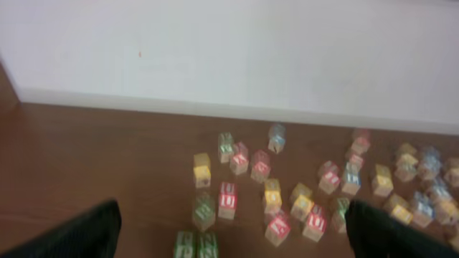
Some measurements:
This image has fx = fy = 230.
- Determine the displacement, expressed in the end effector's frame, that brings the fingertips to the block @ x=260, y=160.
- Right: 63 millimetres / down: 209 millimetres / forward: 352 millimetres.
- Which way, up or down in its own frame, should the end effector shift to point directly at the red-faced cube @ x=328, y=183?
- Down.
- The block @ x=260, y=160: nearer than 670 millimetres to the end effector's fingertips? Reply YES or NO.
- YES.
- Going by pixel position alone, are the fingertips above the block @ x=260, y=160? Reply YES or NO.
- NO.
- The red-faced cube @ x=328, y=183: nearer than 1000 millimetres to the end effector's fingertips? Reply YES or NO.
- YES.
